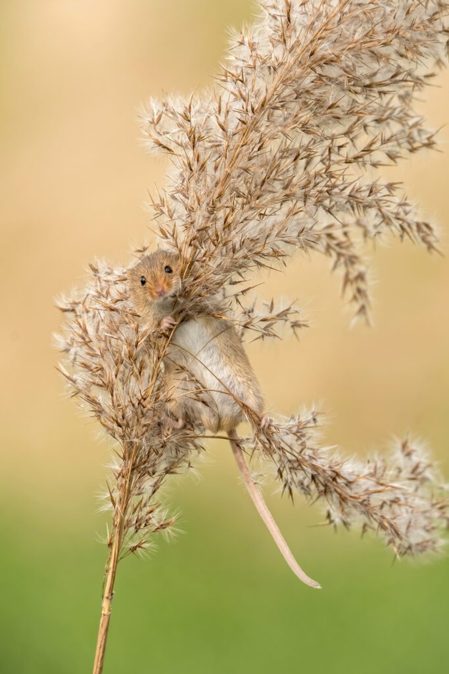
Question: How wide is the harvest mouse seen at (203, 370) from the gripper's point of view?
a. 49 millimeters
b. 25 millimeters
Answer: b

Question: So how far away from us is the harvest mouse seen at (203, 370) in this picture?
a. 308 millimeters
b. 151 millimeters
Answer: a

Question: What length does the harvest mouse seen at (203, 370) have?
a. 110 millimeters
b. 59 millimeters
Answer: a

